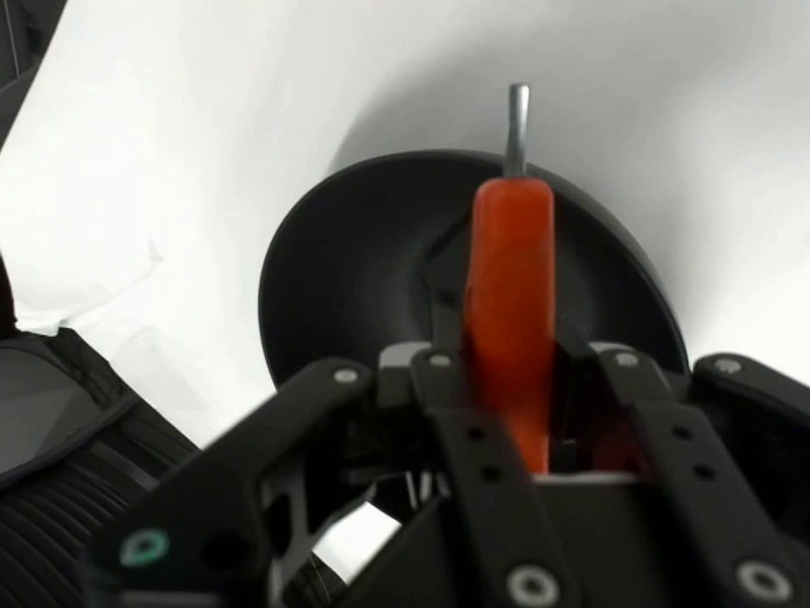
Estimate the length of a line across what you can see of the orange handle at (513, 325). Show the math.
Real size ≈ 2.1 cm
Endpoints: (464, 325), (553, 325)
Size in the image = 553 - 464 = 89 px
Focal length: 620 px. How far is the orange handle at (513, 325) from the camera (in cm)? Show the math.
Depth = focal length × real size / size in the image = 620 × 2.1 / 89 = 14.6 cm
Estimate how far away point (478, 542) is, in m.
0.077
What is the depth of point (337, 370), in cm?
12.7
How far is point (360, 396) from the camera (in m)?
0.120
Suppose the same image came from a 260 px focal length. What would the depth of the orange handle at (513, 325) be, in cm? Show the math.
Depth = focal length × real size / size in the image = 260 × 2.1 / 89 = 6.1 cm
